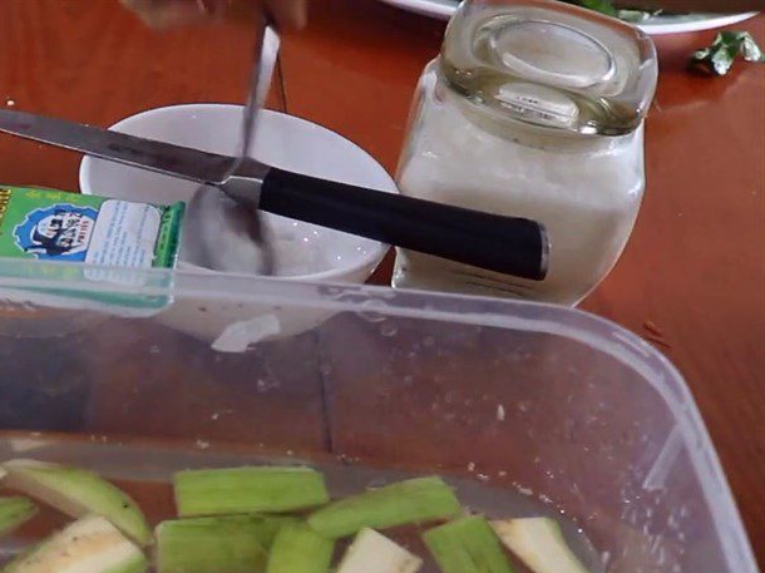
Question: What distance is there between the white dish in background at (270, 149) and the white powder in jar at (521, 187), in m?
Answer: 0.13m

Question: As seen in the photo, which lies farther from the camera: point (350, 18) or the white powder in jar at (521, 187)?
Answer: point (350, 18)

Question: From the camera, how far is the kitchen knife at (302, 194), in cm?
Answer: 61cm

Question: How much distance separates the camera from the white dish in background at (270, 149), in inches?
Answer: 28in

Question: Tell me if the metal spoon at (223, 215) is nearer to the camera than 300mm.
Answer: nope

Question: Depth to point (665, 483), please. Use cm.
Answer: 58cm

